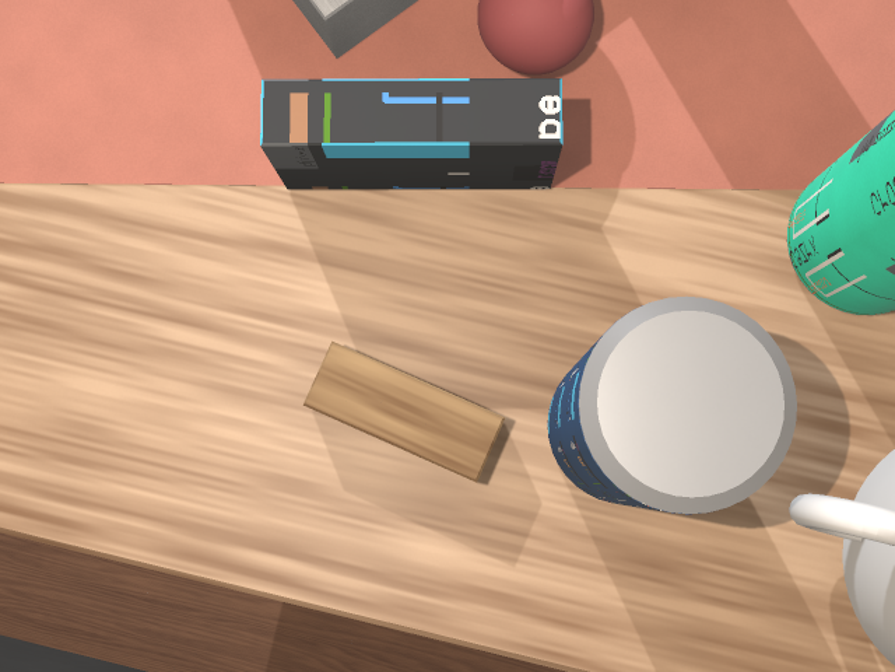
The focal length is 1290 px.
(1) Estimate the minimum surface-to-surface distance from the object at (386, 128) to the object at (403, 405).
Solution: 5.6 cm
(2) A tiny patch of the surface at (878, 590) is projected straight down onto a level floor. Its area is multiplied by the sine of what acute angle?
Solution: 1 degree
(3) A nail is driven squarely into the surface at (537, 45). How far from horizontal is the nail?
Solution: 40 degrees
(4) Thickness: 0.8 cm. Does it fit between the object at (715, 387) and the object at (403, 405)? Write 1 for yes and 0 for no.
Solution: 1
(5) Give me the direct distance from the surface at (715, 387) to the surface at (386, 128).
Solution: 13.9 cm
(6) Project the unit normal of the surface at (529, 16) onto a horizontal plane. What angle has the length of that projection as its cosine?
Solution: 67 degrees
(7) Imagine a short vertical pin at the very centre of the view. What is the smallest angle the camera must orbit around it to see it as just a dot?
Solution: 6 degrees
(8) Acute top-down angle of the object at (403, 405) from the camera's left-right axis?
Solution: 24 degrees
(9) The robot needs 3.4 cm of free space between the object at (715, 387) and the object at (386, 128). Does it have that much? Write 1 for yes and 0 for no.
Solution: 1
